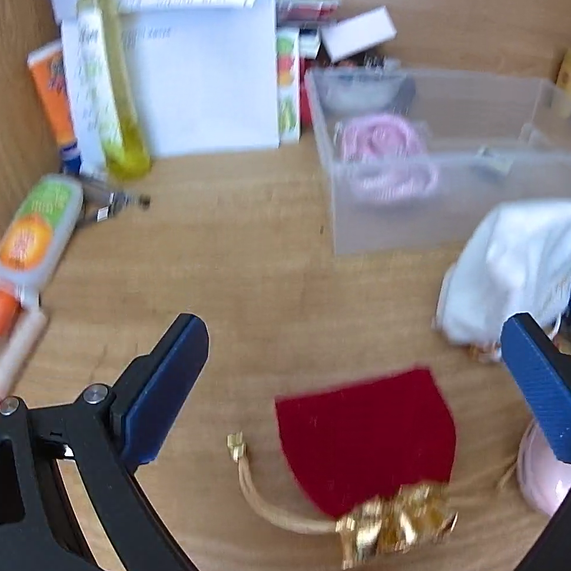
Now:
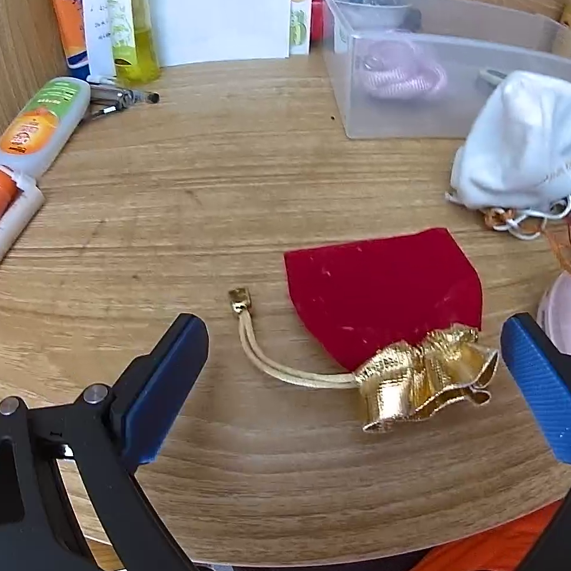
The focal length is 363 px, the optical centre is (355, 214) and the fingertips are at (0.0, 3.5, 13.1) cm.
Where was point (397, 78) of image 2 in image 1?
[386, 184]
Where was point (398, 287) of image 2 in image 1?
[377, 439]
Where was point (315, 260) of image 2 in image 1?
[303, 408]
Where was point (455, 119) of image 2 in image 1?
[449, 218]
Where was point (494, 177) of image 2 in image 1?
[477, 319]
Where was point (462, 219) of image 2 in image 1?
[448, 350]
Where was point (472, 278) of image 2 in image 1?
[447, 426]
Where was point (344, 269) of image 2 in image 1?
[329, 419]
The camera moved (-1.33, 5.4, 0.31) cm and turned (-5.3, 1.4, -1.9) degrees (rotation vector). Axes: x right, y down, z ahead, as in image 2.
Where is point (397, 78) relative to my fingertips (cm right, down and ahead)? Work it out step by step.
In image 1: (386, 184)
Lens distortion: too large to triangulate
Depth ≈ 20.1 cm
Right of the camera ≈ 2.4 cm
Down from the camera ≈ -8.0 cm
From the fingertips = (right, down, depth) - fingertips = (2.4, -8.0, 20.1) - (0.0, 3.5, 13.1) = (2.4, -11.5, 7.0) cm
Would the fingertips close on that exact spot? no
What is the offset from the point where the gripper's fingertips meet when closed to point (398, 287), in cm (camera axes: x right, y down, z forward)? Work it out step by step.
In image 1: (377, 439)
Lens distortion: too large to triangulate
Depth ≈ 13.9 cm
Right of the camera = (x - centre x) × depth / focal length = (398 - 355) × 13.9 / 363 = 1.6 cm
Down from the camera = (y - centre y) × depth / focal length = (287 - 214) × 13.9 / 363 = 2.8 cm
From the fingertips = (right, down, depth) - fingertips = (1.6, 2.8, 13.9) - (0.0, 3.5, 13.1) = (1.6, -0.7, 0.8) cm
Would the fingertips close on that exact spot? maybe
